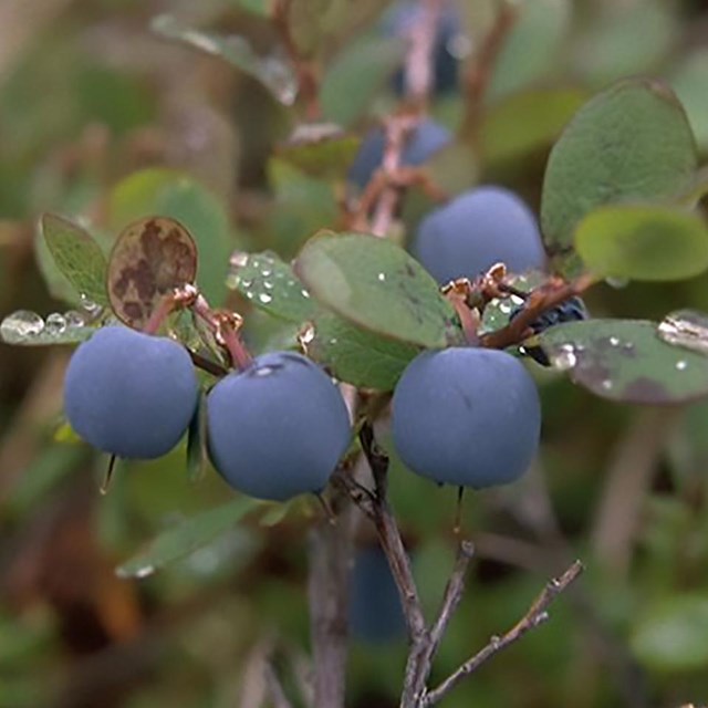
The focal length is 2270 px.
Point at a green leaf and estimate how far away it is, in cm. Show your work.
Pixel: (614, 159)
Endpoints: (543, 237), (674, 95)
Apparent span = √((674 − 543)² + (237 − 95)²) = 193 px
Real span ≈ 1.2 cm
Distance = focal length × real span / apparent span = 2270 × 1.2 / 193 = 14.1 cm
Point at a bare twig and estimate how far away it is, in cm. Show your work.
Pixel: (510, 635)
Endpoints: (422, 706), (582, 568)
Apparent span = √((582 − 422)² + (706 − 568)²) = 211 px
Real span ≈ 1.3 cm
Distance = focal length × real span / apparent span = 2270 × 1.3 / 211 = 14.0 cm
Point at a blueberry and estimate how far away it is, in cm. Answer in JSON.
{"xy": [277, 427], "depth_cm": 13.7}
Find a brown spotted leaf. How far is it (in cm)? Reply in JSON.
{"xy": [148, 267], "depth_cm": 14.5}
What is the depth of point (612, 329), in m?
0.139
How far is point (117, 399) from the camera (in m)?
0.138
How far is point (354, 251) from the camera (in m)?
0.137
